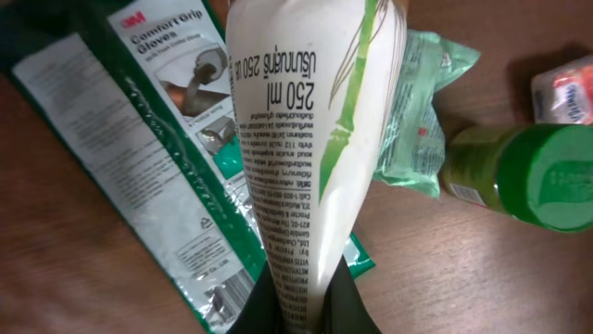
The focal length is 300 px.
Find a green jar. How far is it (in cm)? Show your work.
Position in the image: (517, 170)
Opposite edges: (517, 126), (517, 218)
Span in the image = 218 − 126 = 92 px
Actual span ≈ 6.0 cm
Depth = focal length × actual span ÷ span in the image = 300 × 6.0 ÷ 92 = 19.6 cm
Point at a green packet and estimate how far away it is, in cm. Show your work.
Position in the image: (439, 59)
Opposite edges: (403, 185), (444, 39)
Span in the image = √((444 − 403)² + (185 − 39)²) = 152 px
Actual span ≈ 11.0 cm
Depth = focal length × actual span ÷ span in the image = 300 × 11.0 ÷ 152 = 21.7 cm
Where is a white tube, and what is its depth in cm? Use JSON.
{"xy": [316, 49], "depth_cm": 5.9}
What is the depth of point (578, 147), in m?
0.18
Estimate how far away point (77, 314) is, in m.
0.23
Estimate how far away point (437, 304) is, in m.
0.27
